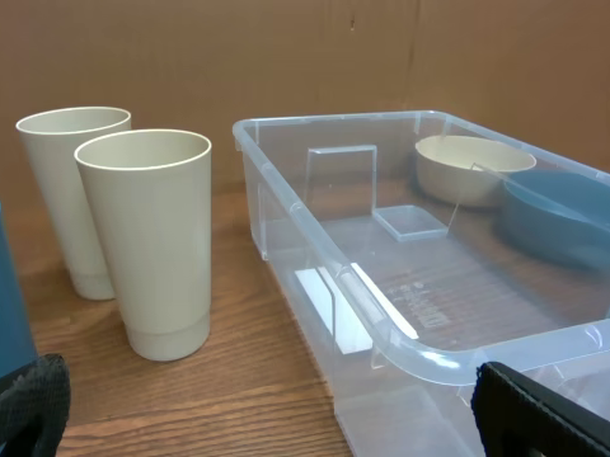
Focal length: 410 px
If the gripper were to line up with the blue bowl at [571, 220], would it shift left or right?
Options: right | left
right
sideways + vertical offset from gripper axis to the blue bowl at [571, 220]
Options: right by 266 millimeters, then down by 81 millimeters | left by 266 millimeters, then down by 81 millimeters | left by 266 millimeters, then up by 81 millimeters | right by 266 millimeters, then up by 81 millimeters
right by 266 millimeters, then down by 81 millimeters
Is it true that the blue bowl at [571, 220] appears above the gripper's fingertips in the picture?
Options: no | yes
yes
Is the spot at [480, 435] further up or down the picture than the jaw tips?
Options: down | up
down
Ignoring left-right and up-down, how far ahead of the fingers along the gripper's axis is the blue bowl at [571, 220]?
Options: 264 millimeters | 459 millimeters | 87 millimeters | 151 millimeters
264 millimeters
